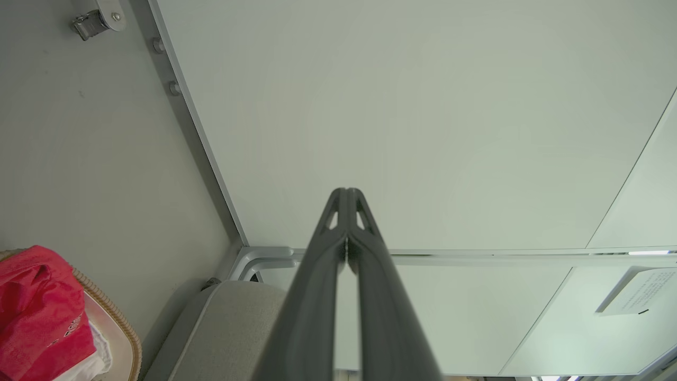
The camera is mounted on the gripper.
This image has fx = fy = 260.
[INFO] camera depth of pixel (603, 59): 0.46 m
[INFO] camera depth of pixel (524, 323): 1.05 m
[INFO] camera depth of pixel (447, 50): 0.52 m
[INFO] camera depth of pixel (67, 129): 0.40 m
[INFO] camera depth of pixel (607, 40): 0.44 m
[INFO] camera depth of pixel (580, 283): 0.86 m
